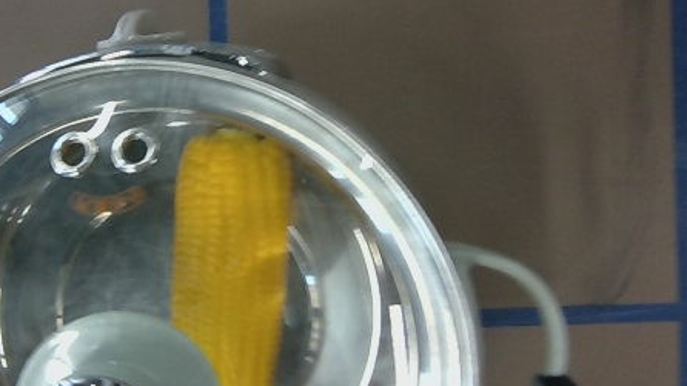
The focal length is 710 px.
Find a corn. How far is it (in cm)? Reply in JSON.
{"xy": [234, 173], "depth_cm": 29.1}
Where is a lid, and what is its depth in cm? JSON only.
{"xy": [154, 226], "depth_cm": 35.8}
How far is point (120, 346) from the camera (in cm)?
22.1
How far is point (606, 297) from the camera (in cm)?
37.3
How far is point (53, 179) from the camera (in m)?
0.30
